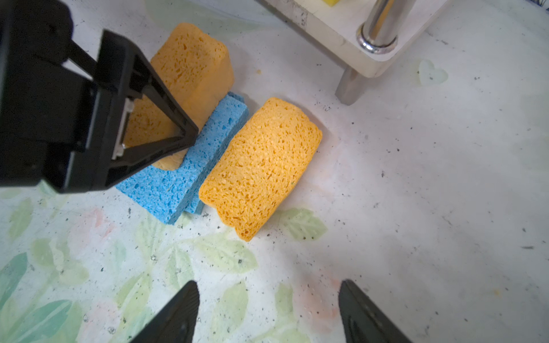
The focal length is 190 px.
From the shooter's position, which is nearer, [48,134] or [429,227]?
[48,134]

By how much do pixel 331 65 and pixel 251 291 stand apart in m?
0.24

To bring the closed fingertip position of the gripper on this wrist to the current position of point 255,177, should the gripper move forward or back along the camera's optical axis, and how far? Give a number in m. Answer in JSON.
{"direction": "forward", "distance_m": 0.064}

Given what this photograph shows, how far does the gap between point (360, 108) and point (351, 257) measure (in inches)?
5.75

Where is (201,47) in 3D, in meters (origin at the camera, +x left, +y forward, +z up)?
(0.057, 0.160, 0.104)

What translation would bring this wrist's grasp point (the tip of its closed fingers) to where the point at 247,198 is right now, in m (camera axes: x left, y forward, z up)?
(0.017, 0.061, 0.038)

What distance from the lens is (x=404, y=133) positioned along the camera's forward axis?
0.662ft

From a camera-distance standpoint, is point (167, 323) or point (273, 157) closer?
point (167, 323)

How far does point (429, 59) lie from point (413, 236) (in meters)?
0.20

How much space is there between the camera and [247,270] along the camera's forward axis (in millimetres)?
173

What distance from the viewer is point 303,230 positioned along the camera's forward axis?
180mm

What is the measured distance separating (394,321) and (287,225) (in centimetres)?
11.4

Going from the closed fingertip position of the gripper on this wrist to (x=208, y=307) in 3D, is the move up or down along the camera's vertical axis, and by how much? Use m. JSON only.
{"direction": "down", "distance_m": 0.051}

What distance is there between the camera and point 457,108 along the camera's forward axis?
0.680 ft

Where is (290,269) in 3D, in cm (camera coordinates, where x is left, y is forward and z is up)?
(-1.8, 17.2, -7.4)

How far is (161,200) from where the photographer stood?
159mm

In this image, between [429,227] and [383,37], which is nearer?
[383,37]

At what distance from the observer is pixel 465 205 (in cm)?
18.2

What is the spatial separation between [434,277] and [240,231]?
6.83 inches

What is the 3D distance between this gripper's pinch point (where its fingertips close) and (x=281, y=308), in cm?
8.8

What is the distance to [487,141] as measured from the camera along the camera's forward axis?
0.647ft

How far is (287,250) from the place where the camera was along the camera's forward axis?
176mm

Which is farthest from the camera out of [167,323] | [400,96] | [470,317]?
[400,96]

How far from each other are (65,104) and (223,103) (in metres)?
0.12

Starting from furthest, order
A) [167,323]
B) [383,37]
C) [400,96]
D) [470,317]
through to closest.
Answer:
[400,96], [470,317], [383,37], [167,323]

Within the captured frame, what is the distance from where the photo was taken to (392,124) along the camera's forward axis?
20.4 centimetres

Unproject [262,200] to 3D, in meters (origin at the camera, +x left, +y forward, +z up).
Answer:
(0.006, 0.155, -0.014)
